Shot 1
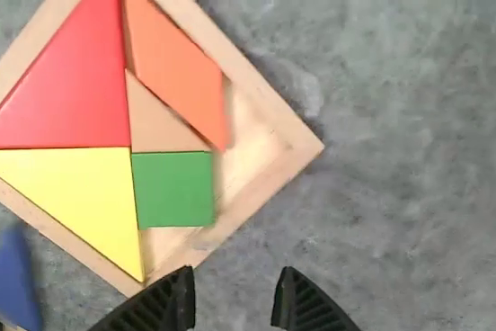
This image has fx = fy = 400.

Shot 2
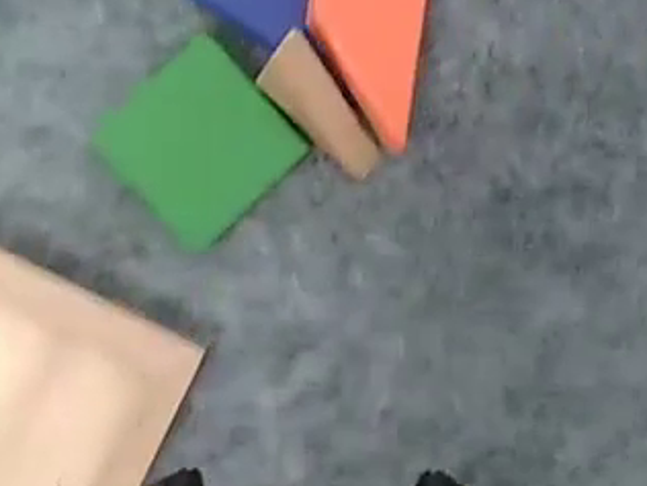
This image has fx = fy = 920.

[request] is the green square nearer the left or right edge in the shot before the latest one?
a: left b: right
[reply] a
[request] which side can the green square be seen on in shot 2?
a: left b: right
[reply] a
